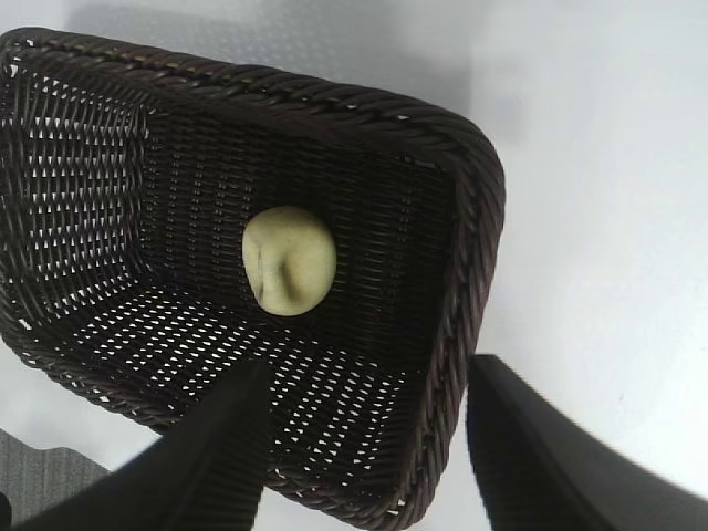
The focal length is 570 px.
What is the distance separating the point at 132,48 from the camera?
10.41 inches

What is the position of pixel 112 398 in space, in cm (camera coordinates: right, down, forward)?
(-13.8, 8.2, 32.1)

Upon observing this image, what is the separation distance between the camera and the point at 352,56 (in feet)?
1.066

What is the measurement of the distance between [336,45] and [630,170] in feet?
0.564

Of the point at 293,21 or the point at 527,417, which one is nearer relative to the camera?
the point at 527,417

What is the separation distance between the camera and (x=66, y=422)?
1.569 ft

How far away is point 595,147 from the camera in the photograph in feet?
0.933

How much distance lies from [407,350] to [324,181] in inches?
4.38

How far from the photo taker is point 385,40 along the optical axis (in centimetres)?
31.7

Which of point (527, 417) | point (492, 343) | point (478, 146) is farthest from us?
point (492, 343)

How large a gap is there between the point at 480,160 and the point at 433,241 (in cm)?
11.9

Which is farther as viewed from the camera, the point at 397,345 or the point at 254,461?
the point at 397,345

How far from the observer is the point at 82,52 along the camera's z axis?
0.911ft

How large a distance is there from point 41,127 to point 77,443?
0.895 feet

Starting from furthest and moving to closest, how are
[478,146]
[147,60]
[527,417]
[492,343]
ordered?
[492,343] → [147,60] → [478,146] → [527,417]

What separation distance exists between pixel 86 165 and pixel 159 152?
4.6 cm

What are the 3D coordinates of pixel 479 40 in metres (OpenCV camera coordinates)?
(0.064, -0.111, 0.298)

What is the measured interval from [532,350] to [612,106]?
131 mm

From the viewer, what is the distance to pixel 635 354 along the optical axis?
29.0 cm

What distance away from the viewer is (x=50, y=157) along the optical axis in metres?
0.344

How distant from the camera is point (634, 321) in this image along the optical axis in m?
0.288

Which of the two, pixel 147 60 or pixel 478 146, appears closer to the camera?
pixel 478 146

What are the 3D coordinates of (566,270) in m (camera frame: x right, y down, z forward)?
(0.109, 0.009, 0.297)
